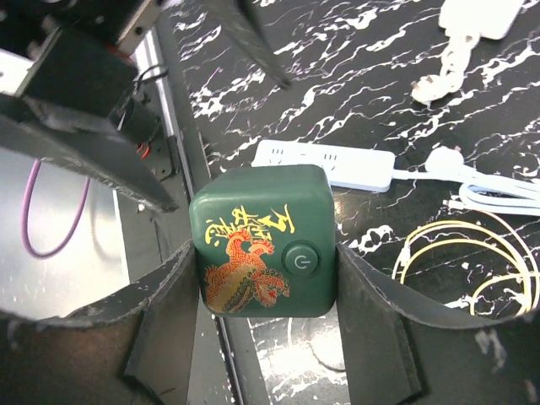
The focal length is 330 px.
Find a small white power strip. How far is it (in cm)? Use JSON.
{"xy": [360, 169], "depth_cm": 38.7}
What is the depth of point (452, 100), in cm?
40.1
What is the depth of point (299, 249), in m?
0.124
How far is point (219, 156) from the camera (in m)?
0.491
